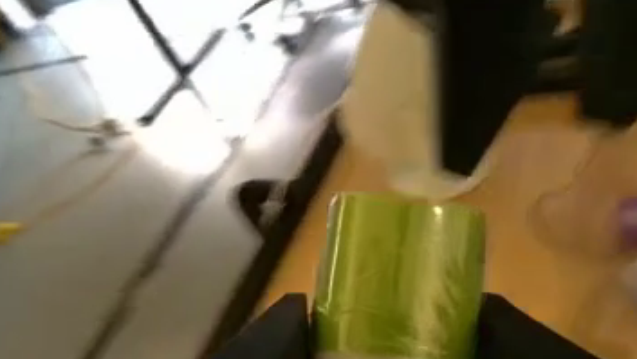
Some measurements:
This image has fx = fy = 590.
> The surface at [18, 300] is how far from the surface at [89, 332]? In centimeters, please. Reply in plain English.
About 48 cm, straight-line.
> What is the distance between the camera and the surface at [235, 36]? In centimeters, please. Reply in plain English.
The camera is 313 cm from the surface at [235, 36].
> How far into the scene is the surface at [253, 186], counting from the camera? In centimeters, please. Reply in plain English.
Estimated at 57 cm.
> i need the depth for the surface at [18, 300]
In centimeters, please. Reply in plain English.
Its depth is about 219 cm.
